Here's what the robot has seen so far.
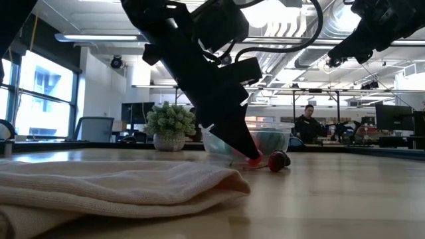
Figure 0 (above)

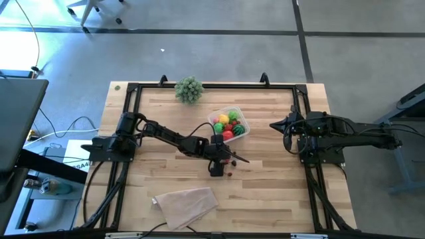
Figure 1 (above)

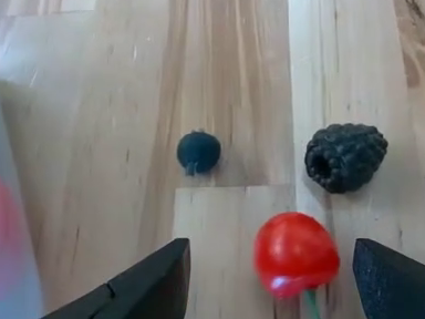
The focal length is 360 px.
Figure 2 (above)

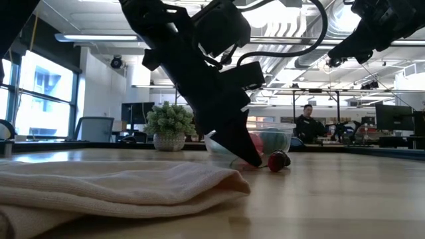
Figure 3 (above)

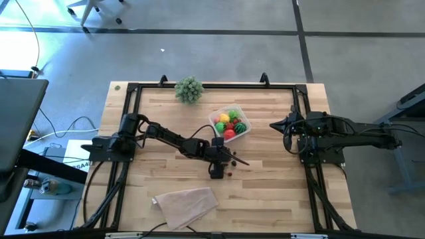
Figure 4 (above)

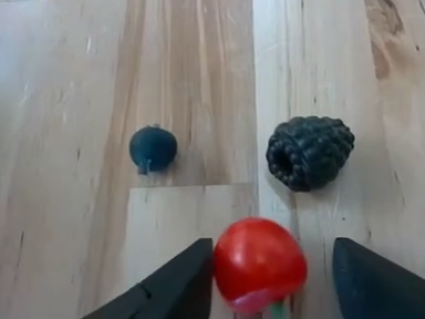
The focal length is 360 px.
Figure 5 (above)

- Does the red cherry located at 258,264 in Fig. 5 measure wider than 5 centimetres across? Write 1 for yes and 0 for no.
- 0
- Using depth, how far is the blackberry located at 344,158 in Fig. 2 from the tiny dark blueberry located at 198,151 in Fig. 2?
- Around 4.9 centimetres.
